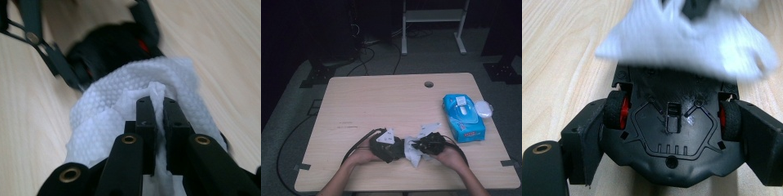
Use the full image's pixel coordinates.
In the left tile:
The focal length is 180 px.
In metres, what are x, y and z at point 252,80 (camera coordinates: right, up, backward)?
(0.118, 0.017, -0.165)

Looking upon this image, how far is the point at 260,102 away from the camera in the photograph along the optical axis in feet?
0.511

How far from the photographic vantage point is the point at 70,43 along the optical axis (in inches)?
7.17

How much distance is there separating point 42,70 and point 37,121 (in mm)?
49

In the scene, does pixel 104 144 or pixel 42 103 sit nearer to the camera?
pixel 104 144

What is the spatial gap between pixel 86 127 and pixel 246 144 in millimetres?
128

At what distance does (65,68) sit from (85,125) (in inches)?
2.08

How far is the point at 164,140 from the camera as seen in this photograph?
0.081 m

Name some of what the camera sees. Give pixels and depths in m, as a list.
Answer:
- white wet wipe (128,106): 0.097 m

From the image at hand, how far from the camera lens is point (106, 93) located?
100 mm

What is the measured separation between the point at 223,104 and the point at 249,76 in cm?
4.3

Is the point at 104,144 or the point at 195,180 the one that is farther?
the point at 104,144

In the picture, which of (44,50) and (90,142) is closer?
(90,142)

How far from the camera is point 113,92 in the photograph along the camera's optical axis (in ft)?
0.328

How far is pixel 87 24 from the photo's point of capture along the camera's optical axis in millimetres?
194

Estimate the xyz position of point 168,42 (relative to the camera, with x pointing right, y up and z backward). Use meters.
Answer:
(0.040, 0.058, -0.184)

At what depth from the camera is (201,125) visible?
0.309ft

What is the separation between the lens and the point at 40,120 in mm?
149
